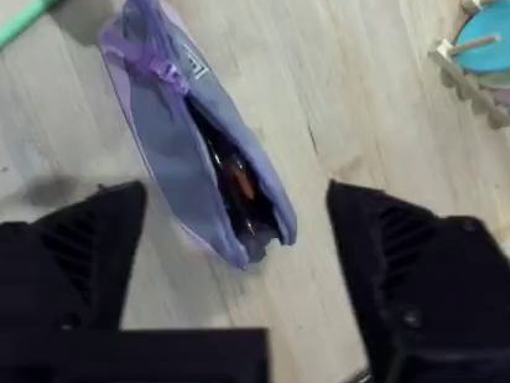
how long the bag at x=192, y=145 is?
about 22.4 cm
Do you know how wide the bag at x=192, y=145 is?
about 8.1 cm
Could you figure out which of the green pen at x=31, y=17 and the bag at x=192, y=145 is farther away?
the green pen
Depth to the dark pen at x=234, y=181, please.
about 37.3 cm
